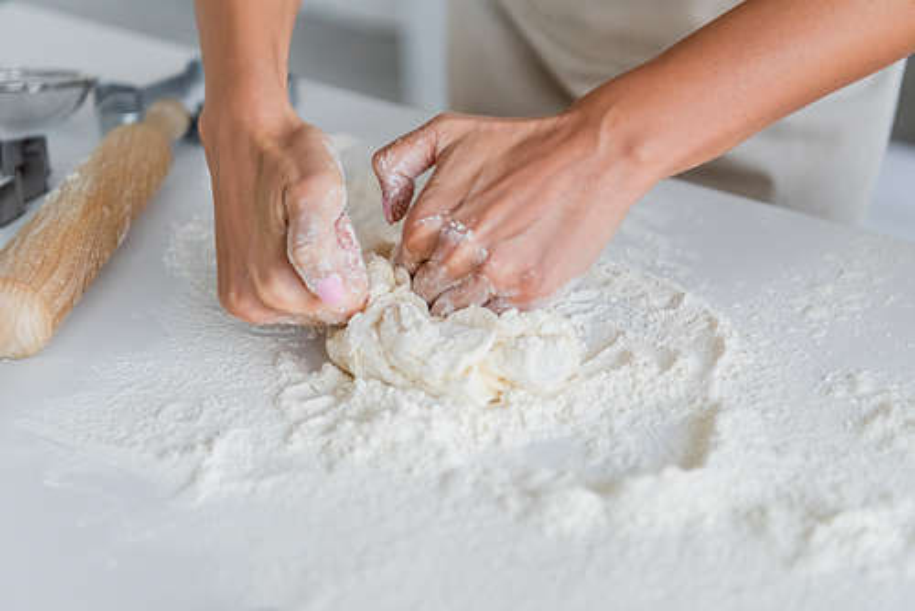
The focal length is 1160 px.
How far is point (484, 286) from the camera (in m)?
0.633
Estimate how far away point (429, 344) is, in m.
0.600
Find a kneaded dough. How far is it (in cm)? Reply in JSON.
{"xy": [452, 344], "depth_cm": 59.9}
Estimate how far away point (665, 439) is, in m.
0.578
